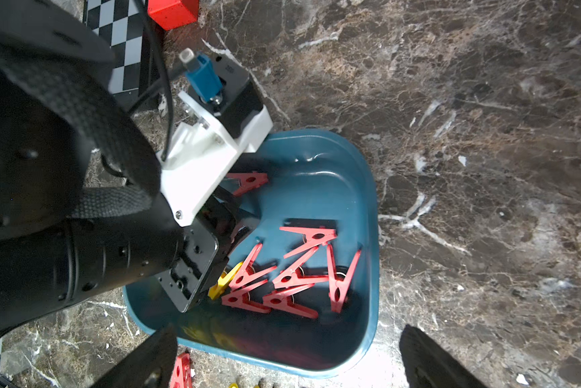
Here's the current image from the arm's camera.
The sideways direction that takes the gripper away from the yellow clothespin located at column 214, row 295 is right.
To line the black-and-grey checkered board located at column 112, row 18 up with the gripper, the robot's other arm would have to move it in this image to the right.
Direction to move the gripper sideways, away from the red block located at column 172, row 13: right.
